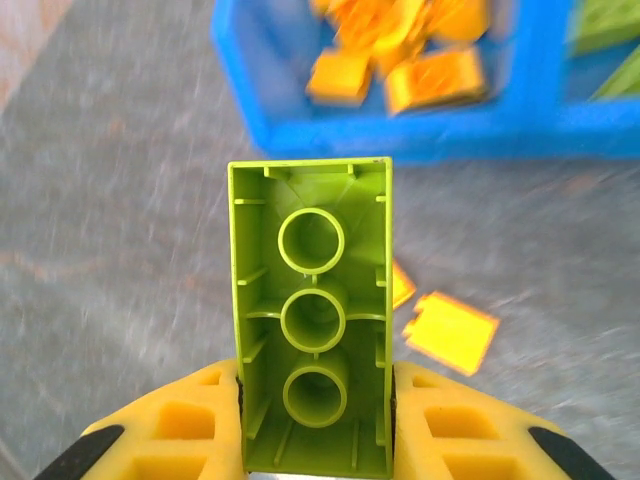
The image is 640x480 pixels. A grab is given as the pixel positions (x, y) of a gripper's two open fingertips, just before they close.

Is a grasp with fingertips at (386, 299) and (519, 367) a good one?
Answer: No

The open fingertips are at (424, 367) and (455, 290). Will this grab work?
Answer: Yes

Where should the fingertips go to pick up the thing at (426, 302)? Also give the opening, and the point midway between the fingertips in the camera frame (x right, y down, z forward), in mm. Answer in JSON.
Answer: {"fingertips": [[428, 374], [467, 290]], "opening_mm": 54, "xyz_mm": [72, 56, 227]}

